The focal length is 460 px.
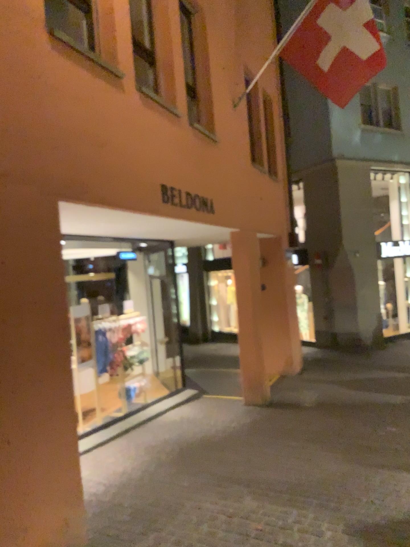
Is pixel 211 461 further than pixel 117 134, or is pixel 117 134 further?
pixel 211 461

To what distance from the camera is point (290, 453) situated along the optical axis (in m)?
4.58

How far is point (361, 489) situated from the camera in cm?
373

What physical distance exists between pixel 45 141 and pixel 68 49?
709 millimetres

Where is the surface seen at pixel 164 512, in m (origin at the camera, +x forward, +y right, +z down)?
(3.37, -0.29, 1.79)

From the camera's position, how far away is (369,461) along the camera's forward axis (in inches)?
170

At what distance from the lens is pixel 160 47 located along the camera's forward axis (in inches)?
178

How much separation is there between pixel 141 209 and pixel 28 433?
75.3 inches

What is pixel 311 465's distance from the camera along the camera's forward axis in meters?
4.24

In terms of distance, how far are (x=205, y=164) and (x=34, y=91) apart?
247cm

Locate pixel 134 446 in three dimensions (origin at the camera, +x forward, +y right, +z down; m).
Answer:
(4.80, -0.72, 1.86)

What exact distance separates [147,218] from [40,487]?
2253mm

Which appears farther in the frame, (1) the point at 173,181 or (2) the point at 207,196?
(2) the point at 207,196

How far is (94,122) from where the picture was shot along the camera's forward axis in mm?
3127

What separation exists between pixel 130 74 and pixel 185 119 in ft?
3.45

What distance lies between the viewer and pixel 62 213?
2.85m

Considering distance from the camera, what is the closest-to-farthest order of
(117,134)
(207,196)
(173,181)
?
(117,134)
(173,181)
(207,196)

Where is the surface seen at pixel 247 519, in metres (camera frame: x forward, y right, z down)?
(3.27, 0.31, 1.78)

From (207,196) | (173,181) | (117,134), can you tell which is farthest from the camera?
(207,196)

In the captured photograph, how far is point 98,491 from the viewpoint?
147 inches

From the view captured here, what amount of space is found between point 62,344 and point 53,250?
0.54 meters

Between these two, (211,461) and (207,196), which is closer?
(211,461)

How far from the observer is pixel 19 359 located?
93.1 inches
